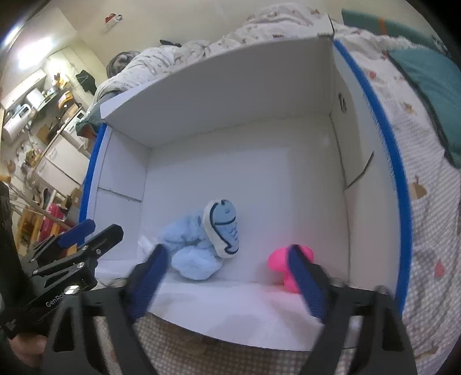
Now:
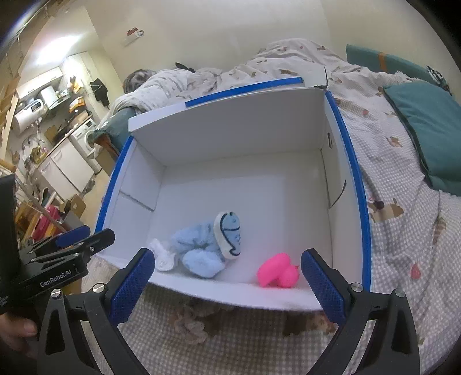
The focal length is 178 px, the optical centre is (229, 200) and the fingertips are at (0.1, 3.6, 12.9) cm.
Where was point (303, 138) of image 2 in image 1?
[308, 101]
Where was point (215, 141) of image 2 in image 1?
[201, 112]
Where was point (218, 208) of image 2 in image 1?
[211, 194]
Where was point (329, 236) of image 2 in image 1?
[345, 223]
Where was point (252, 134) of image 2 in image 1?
[244, 98]
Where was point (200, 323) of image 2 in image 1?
[197, 335]
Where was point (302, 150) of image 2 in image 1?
[309, 115]
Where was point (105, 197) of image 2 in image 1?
[83, 197]
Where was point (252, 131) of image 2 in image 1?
[244, 95]
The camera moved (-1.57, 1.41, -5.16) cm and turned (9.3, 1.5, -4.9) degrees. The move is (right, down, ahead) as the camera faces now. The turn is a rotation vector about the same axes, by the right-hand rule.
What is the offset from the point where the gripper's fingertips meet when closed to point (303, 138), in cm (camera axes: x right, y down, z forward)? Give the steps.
In image 1: (308, 101)
Lens distortion: too large to triangulate
Estimated depth ≈ 25.4 cm
Right of the camera ≈ 12.0 cm
Down from the camera ≈ -9.8 cm
Offset = (right, down, depth) − fingertips = (12.0, -9.8, 25.4) − (0.1, 3.6, 12.9) = (11.9, -13.4, 12.5) cm
If I closed now, would that point be between the fingertips? no
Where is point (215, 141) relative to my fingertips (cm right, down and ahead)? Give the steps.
In image 1: (201, 112)
Lens distortion: too large to triangulate
Estimated depth ≈ 29.3 cm
Right of the camera ≈ -2.2 cm
Down from the camera ≈ -10.1 cm
Offset = (right, down, depth) − fingertips = (-2.2, -10.1, 29.3) − (0.1, 3.6, 12.9) = (-2.3, -13.7, 16.4) cm
If I closed now, would that point be between the fingertips? no
